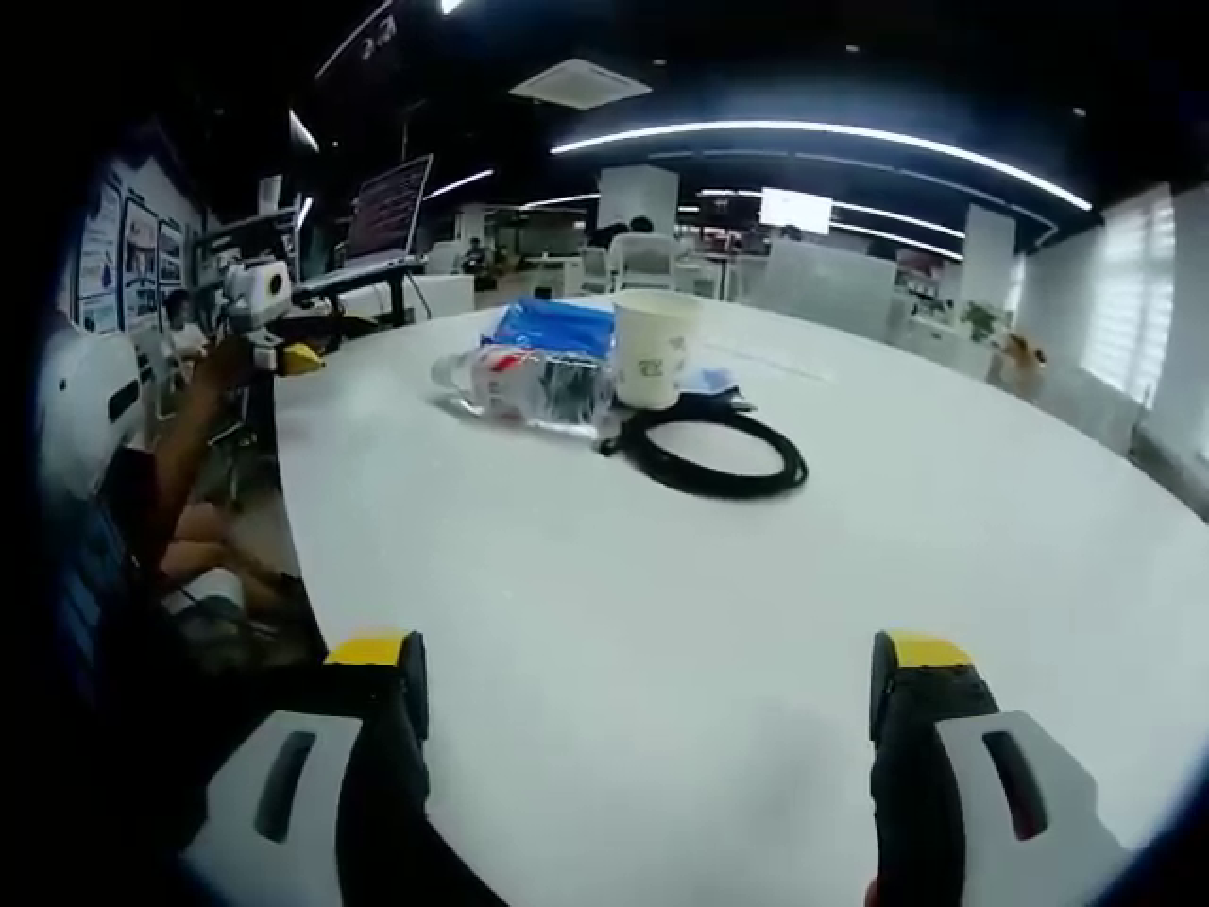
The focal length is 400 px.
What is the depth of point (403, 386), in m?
0.396
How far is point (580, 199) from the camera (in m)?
4.503
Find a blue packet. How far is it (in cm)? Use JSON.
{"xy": [548, 325], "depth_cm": 38.1}
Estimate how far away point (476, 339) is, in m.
0.600
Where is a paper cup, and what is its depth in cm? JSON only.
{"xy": [656, 320], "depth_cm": 27.2}
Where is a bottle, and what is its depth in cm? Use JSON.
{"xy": [560, 392], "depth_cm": 30.2}
